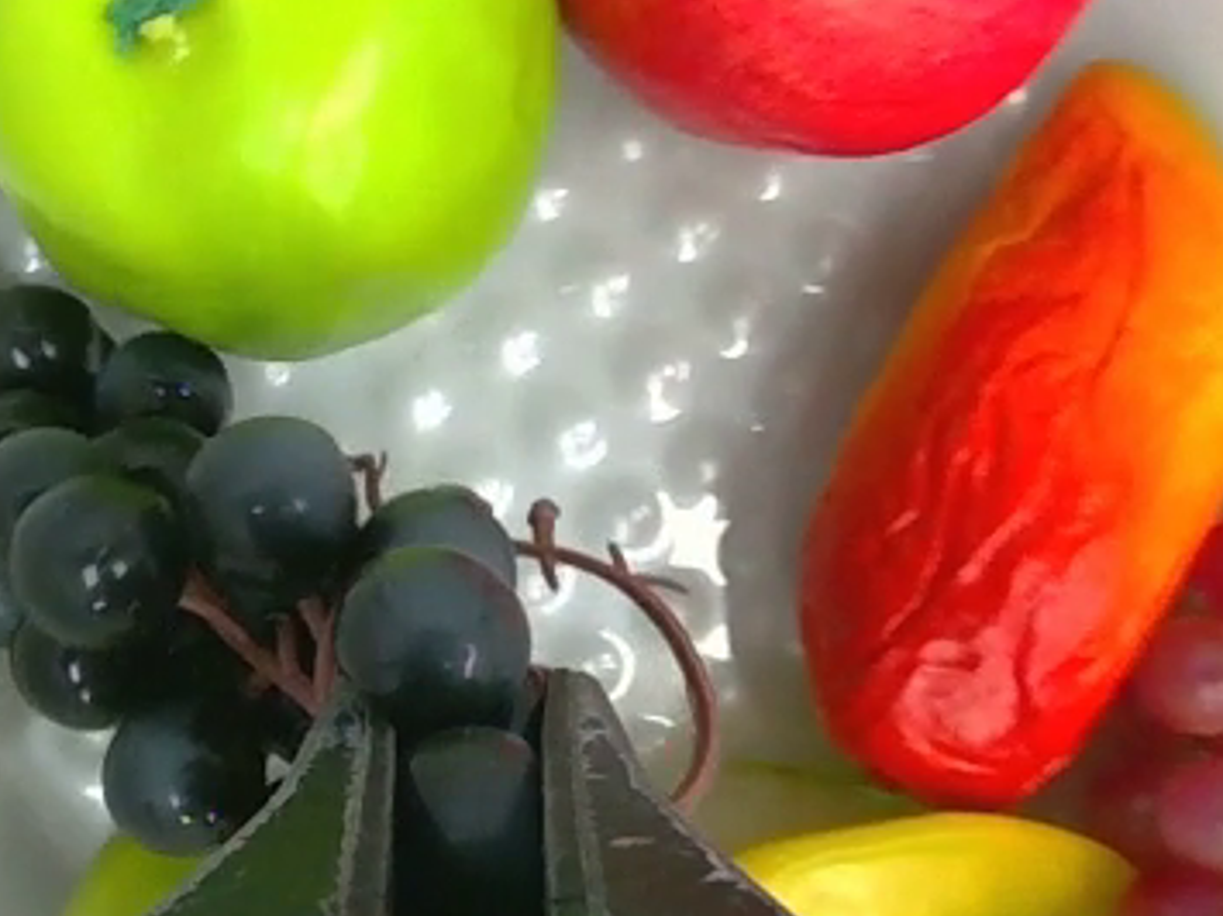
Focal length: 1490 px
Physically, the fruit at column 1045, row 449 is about 10 cm in length.
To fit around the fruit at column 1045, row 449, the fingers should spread 5 cm.
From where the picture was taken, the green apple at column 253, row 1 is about 17 cm away.
